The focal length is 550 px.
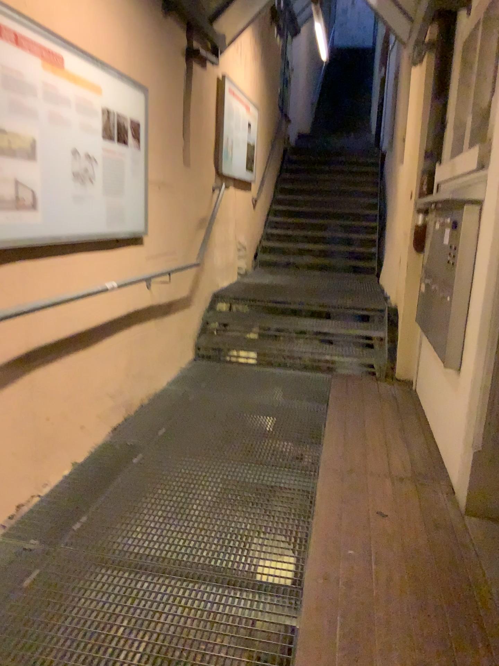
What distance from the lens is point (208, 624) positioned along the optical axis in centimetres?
177

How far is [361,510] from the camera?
2.49m

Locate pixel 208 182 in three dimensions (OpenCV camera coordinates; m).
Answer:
(-0.36, -1.27, 4.88)

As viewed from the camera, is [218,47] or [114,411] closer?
[114,411]

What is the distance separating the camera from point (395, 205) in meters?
4.32

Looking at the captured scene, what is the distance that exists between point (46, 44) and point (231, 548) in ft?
7.26

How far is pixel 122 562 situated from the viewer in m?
2.05

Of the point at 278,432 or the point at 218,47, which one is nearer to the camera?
the point at 278,432

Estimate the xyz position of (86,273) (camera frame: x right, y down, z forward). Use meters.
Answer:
(-0.83, -0.27, 2.82)

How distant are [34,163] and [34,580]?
1.61m

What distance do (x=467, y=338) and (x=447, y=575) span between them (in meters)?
1.00

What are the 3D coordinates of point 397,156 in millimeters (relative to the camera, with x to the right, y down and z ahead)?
(1165, -1323, 4293)

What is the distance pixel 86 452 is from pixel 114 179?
1500 mm

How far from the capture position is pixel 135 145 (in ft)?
11.0

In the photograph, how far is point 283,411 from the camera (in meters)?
3.69

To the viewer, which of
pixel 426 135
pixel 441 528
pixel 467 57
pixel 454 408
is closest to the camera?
pixel 441 528

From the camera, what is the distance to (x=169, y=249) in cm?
408

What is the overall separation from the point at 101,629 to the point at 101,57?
2.64 m

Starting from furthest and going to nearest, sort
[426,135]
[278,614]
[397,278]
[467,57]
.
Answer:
1. [397,278]
2. [426,135]
3. [467,57]
4. [278,614]

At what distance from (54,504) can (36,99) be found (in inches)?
67.7

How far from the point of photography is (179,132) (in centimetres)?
426

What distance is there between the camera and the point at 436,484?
2.75m

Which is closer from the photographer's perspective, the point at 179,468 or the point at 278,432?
the point at 179,468
